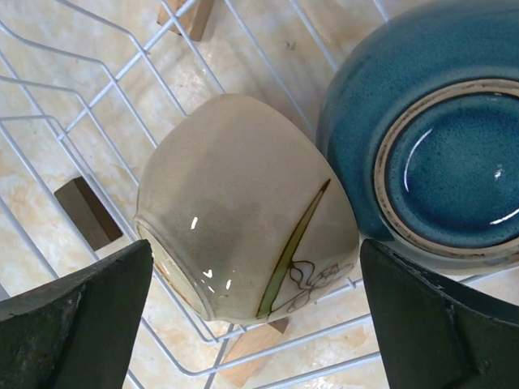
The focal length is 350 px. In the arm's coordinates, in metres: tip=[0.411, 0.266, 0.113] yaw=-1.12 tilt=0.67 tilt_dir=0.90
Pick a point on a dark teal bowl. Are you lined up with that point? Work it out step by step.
Dark teal bowl: pixel (461, 126)
Going straight down, the gripper lands at: (256, 245)
Gap right in the picture ~ 0.070 m
Gap up in the picture ~ 0.052 m
Picture right, in the arm's axes = (cos(yaw), sin(yaw)) = (cos(-1.12), sin(-1.12)) = (0.436, -0.900)
Picture up, in the arm's axes = (-sin(yaw), cos(yaw)) = (0.900, 0.436)
Move = gap right * picture right + gap up * picture up = 0.070 * (0.436, -0.900) + 0.052 * (0.900, 0.436) = (0.077, -0.040) m
New position = tip + move = (0.411, 0.266) + (0.077, -0.040) = (0.488, 0.226) m
Length of the move = sqrt(0.077**2 + (-0.040)**2) = 0.087 m
Lined up (within 0.02 m)? 0.087 >= 0.02, so no
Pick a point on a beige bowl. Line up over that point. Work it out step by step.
Beige bowl: pixel (244, 220)
Going straight down, the gripper lands at: (256, 245)
Gap right in the picture ~ 0.003 m
Gap up in the picture ~ 0.018 m
Picture right, in the arm's axes = (cos(yaw), sin(yaw)) = (cos(-1.12), sin(-1.12)) = (0.436, -0.900)
Picture up, in the arm's axes = (-sin(yaw), cos(yaw)) = (0.900, 0.436)
Move = gap right * picture right + gap up * picture up = 0.003 * (0.436, -0.900) + 0.018 * (0.900, 0.436) = (0.018, 0.005) m
New position = tip + move = (0.411, 0.266) + (0.018, 0.005) = (0.429, 0.271) m
Length of the move = sqrt(0.018**2 + 0.005**2) = 0.019 m
Lined up before the move (within 0.02 m)? 0.019 < 0.02, so yes
